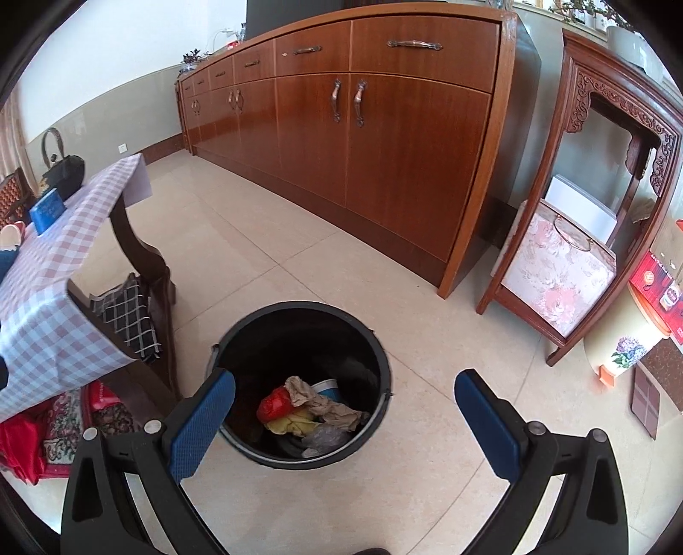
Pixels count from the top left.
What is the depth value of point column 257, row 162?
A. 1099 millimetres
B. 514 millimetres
A
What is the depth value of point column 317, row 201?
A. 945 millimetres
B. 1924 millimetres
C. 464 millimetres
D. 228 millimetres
A
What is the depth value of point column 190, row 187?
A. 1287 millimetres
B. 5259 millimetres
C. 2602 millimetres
A
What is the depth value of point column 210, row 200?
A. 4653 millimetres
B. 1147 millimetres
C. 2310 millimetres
B
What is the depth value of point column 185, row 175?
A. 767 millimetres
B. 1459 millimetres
B
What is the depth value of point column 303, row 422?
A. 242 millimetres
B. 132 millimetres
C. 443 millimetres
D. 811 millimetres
C
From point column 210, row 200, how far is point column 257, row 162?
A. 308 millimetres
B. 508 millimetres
A
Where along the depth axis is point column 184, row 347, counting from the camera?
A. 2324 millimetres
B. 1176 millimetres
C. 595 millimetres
C
